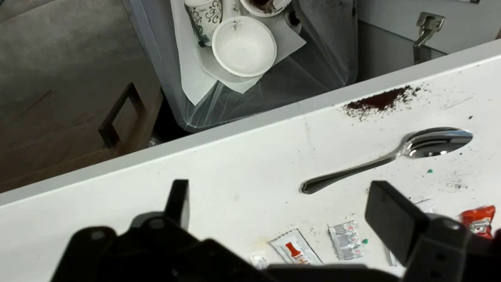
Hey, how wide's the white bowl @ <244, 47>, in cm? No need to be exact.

15 cm.

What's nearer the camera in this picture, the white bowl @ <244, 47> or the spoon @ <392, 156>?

The spoon.

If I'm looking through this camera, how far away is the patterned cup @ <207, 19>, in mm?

782 mm.

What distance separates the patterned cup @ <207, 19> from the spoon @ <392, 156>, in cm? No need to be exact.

56 cm.

